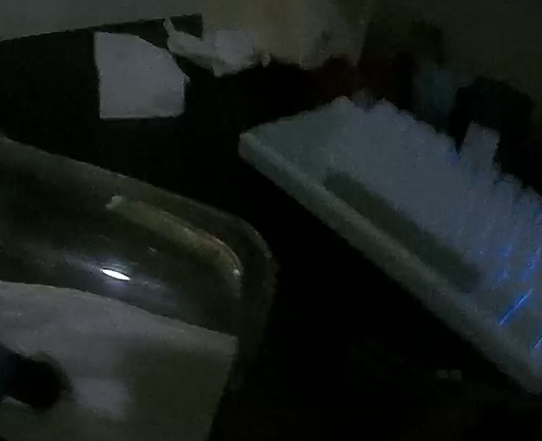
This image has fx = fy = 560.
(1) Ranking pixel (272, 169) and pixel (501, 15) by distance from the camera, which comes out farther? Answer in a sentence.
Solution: Pixel (501, 15) is further away.
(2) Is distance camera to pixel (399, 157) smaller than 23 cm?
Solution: No
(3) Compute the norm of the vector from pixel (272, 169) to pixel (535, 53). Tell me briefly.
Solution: Best guess: 29.9 cm.
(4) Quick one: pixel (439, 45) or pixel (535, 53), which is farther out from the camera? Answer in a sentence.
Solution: I think pixel (439, 45).
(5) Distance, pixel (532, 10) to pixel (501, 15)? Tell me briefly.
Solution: Straight line: 3.4 cm.
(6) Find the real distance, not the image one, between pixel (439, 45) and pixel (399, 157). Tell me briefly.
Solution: Estimated: 23.8 cm.
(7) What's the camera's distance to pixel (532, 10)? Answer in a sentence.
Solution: Pixel (532, 10) sits about 46.1 cm away.
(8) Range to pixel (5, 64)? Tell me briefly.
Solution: About 47.4 cm from the camera.
